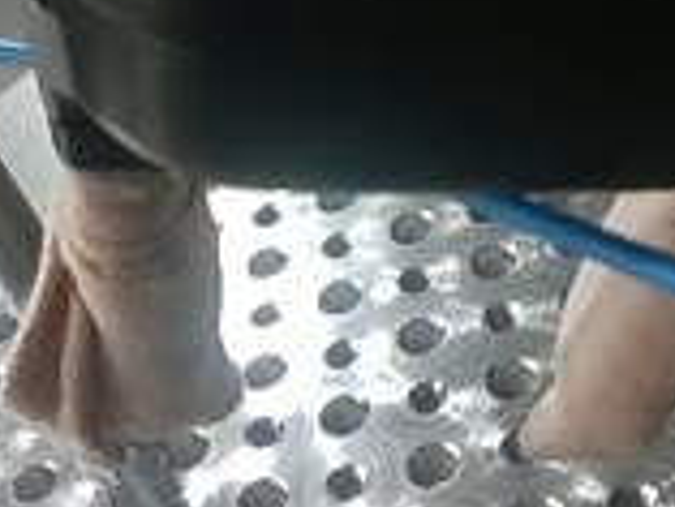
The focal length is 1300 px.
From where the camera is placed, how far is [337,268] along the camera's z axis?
0.24 m

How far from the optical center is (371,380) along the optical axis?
0.711ft

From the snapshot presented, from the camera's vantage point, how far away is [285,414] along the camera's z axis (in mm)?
217

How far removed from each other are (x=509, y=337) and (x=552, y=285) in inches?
0.50

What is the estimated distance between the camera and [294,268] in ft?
0.80

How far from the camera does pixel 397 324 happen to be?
0.736ft

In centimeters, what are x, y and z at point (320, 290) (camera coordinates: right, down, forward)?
(-0.3, 0.7, 23.7)

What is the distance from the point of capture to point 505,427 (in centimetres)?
20.1

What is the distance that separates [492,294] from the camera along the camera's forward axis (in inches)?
8.76

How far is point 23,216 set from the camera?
20.1 cm

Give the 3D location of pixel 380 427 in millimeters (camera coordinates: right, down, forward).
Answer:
(7, 28, 208)

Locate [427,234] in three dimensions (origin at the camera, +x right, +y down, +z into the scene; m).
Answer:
(0.016, -0.004, 0.239)

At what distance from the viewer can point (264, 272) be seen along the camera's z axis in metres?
0.24

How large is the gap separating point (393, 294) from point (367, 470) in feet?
0.13
